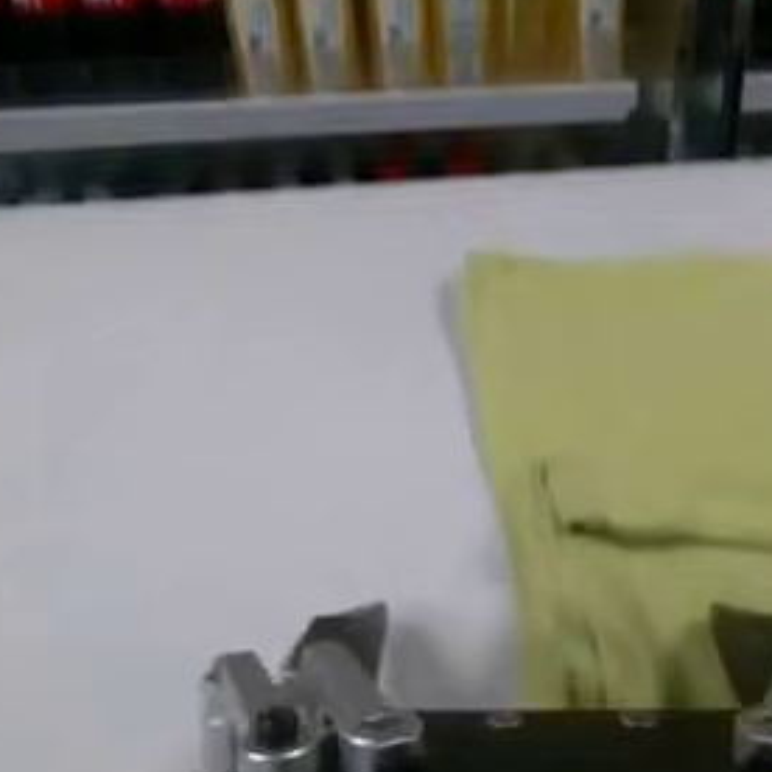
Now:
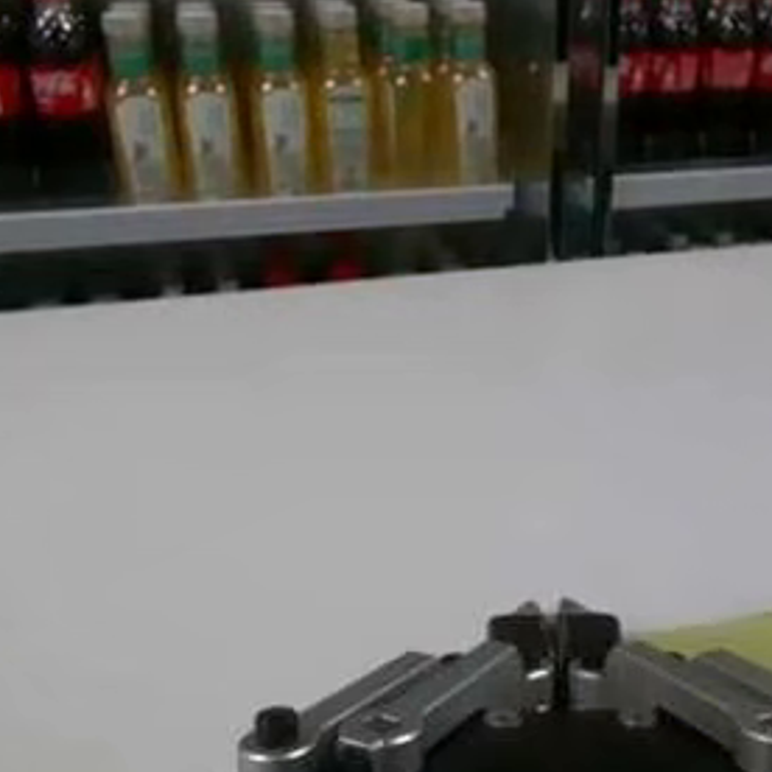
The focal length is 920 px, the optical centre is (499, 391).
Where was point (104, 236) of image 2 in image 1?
[221, 130]
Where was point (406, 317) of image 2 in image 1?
[476, 221]
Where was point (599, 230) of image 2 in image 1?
[729, 134]
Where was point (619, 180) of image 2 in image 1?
[752, 79]
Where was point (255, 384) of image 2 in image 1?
[307, 286]
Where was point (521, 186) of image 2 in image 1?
[646, 84]
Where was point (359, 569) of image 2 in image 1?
[368, 487]
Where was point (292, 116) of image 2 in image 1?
[407, 6]
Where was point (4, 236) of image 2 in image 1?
[126, 128]
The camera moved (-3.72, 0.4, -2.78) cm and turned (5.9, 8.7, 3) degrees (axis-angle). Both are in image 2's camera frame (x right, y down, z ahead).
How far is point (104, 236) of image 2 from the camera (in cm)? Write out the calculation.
In image 1: (221, 130)
Lens distortion: small
With the camera's turn undone = (221, 130) rotated by (-5.9, -8.7, -3) degrees = (57, 236)
Parallax in x = 57 - 104 = -47 px
Pixels from centre = 57 - 499 = -442 px
Depth = (focal length * move right - pixels from centre * move ahead) / parallax = (920 * (-3.72) - (-442) * (-2.78)) / (-47) = (-3422.4 - 1228.76) / (-47) = -4651.16 / (-47) = 99.0 cm
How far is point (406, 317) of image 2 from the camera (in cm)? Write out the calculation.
In image 1: (476, 221)
Lens distortion: small
With the camera's turn undone = (476, 221) rotated by (-5.9, -8.7, -3) degrees = (329, 321)
Parallax in x = 329 - 406 = -77 px
Pixels from centre = 329 - 499 = -170 px
Depth = (focal length * move right - pixels from centre * move ahead) / parallax = (920 * (-3.72) - (-170) * (-2.78)) / (-77) = (-3422.4 - 472.6) / (-77) = -3895 / (-77) = 50.6 cm
